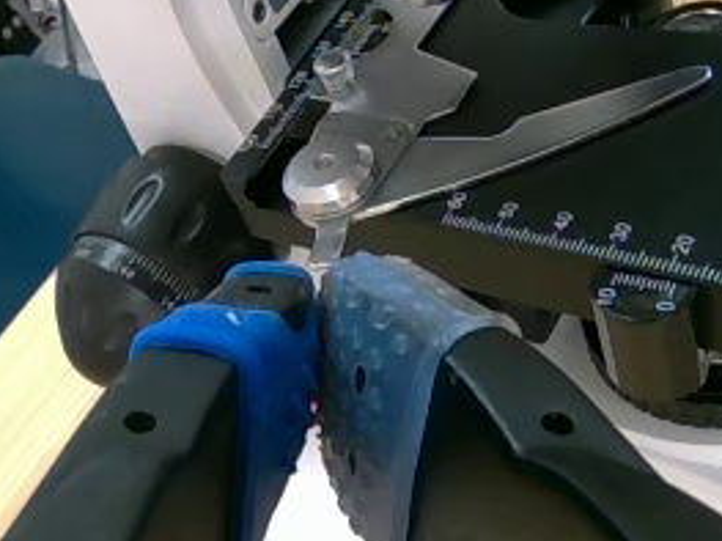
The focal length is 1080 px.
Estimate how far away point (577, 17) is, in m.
0.223
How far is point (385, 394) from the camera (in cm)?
11.6
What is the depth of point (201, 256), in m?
0.270
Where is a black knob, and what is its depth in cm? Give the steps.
Position in the image: (643, 314)
Edges: (603, 343), (693, 329)
Size in pixels = sqrt((693 - 603)^2 + (343 - 329)^2) = 91 px
Actual size ≈ 1.3 cm
Depth = focal length * actual size / size in pixels = 1080 * 1.3 / 91 = 15.4 cm
